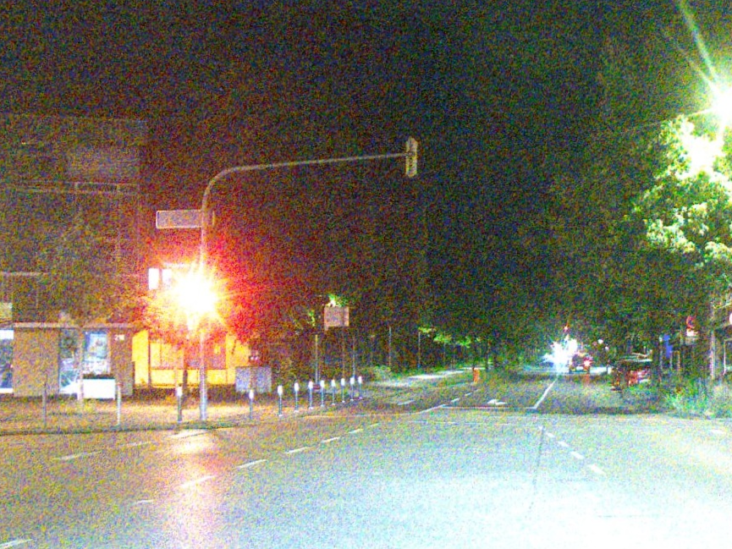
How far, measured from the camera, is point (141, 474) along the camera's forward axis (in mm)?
18586

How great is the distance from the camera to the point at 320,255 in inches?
2472

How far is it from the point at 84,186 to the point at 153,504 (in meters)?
41.3

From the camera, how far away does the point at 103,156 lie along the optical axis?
54.4 m

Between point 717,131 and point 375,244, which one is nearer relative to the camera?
point 717,131

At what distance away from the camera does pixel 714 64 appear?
40855mm

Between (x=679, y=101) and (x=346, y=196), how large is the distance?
22.9 m

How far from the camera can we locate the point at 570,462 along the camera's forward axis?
20317 mm

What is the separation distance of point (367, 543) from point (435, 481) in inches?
217

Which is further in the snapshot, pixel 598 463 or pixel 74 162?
pixel 74 162

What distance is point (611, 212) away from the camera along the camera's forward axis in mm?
40342

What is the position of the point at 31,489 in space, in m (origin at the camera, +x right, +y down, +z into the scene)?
(-3.92, 2.43, 16.73)

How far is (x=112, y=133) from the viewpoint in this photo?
178ft

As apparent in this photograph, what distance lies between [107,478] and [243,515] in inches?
199

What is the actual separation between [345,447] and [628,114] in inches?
804

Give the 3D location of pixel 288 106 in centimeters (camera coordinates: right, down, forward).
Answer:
(-330, -694, 6069)

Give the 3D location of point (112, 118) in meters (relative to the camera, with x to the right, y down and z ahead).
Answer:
(-9.82, -5.77, 55.91)

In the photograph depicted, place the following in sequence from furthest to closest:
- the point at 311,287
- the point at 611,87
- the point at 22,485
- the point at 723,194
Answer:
the point at 311,287, the point at 611,87, the point at 723,194, the point at 22,485

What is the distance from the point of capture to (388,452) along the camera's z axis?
73.1 ft

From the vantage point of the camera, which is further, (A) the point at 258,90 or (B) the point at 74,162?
(A) the point at 258,90

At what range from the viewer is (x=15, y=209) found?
176 ft

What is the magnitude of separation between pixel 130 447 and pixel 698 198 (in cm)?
2008

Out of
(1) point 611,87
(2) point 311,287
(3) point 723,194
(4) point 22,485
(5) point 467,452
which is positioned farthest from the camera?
(2) point 311,287
